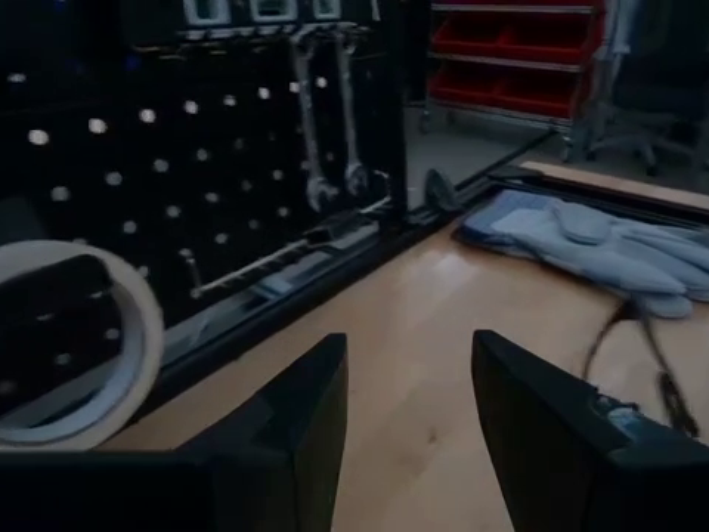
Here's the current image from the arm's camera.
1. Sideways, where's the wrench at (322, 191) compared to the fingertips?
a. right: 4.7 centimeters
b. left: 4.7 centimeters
b.
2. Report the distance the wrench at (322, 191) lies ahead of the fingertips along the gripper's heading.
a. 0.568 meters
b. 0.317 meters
b.
